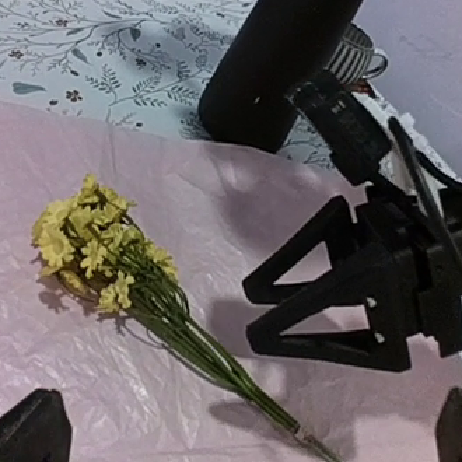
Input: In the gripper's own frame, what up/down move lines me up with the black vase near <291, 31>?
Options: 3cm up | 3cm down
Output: 3cm up
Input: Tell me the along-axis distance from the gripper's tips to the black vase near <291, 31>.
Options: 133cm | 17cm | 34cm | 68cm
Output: 34cm
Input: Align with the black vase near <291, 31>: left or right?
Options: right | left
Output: right
